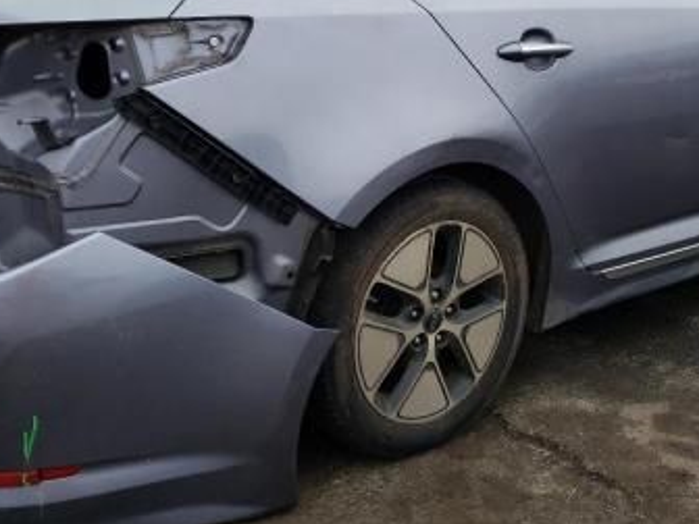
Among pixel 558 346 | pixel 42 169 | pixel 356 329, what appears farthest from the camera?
pixel 558 346

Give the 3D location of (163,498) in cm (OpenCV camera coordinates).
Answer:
(-38, 48, 238)

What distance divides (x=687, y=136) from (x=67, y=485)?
2.00m

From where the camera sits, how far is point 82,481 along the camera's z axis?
2284mm

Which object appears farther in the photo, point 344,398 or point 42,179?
point 344,398

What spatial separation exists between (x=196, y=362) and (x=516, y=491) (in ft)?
3.02

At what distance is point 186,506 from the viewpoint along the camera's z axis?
2422 millimetres

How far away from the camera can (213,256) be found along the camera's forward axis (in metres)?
2.34

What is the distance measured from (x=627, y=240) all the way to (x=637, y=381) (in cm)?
45

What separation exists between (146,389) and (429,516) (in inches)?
30.6

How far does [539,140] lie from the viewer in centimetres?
283

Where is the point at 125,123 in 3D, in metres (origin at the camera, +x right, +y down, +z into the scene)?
(-0.44, -0.27, 2.19)

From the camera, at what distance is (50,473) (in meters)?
2.25

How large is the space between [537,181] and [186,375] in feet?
3.59

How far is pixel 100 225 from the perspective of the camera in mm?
2186

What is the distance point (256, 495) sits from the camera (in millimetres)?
2514

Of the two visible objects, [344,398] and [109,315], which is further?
[344,398]

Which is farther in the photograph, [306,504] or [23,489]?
[306,504]

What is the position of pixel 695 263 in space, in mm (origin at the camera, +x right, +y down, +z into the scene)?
(1098, 4, 3511)

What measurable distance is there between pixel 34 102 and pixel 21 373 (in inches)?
20.4

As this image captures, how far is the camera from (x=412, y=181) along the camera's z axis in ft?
8.54

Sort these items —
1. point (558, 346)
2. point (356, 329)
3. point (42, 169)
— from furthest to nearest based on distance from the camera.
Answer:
point (558, 346), point (356, 329), point (42, 169)

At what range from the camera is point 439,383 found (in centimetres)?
285
